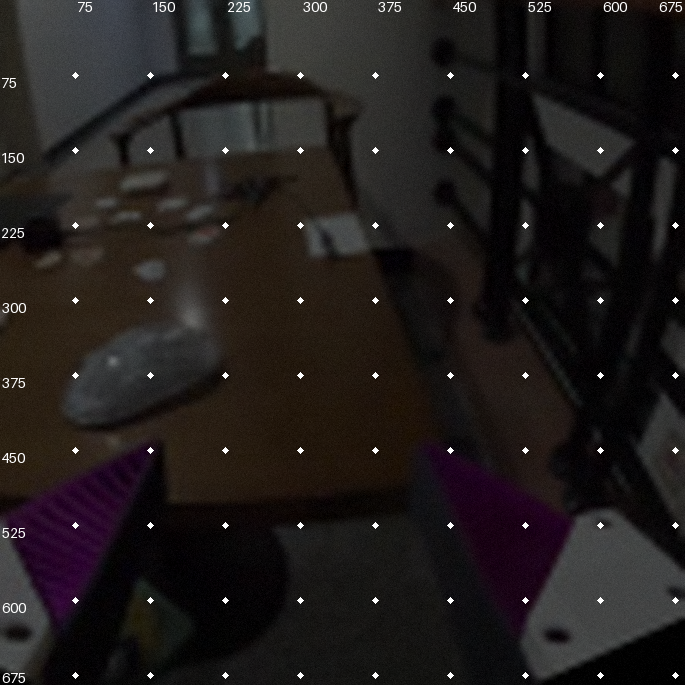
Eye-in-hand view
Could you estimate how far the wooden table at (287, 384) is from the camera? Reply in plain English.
The distance between the lens and the wooden table at (287, 384) is 387 millimeters.
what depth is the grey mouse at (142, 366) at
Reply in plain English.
The grey mouse at (142, 366) sits 368 millimeters from the camera.
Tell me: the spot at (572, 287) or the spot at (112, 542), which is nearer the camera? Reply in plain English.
Of the spot at (572, 287) and the spot at (112, 542), the camera is closer to the spot at (112, 542).
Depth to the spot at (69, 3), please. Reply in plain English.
The spot at (69, 3) is at a depth of 3531 millimeters.
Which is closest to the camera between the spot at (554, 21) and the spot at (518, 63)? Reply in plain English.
Of the spot at (554, 21) and the spot at (518, 63), the camera is closer to the spot at (518, 63).
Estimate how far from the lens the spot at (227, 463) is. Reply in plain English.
The distance between the lens and the spot at (227, 463) is 325 millimeters.
